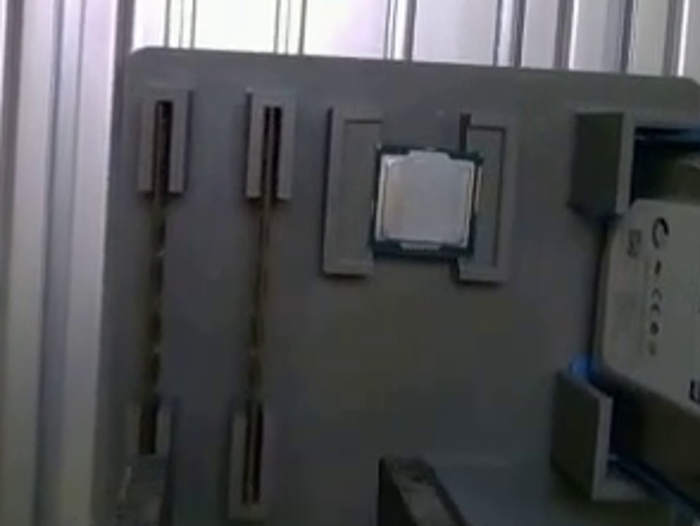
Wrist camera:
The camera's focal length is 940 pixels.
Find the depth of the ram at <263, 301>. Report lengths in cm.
Roughly 33.2 centimetres from the viewpoint.

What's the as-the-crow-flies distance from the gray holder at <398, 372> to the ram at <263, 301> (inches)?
Approximately 2.2 inches.

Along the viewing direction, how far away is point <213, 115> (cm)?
I'd say 32.1 centimetres.

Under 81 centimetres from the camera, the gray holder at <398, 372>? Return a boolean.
true

